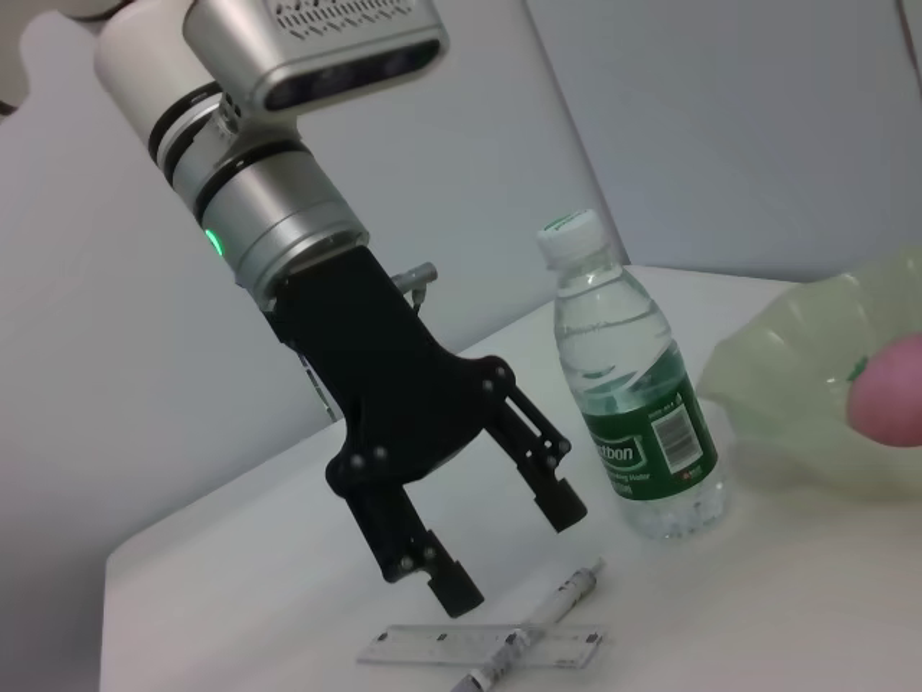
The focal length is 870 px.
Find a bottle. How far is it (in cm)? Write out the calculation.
Location: (636, 418)
Endpoints: (564, 218), (690, 533)
Span in the image = sqrt((690 - 564)^2 + (533 - 218)^2) = 339 px
Real span: about 17.8 cm
Distance = focal length * real span / span in the image = 870 * 17.8 / 339 = 45.7 cm
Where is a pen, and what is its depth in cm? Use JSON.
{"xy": [538, 622], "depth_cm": 43.6}
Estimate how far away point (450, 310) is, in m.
0.906
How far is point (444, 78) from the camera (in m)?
0.851
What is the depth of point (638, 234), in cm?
88.9
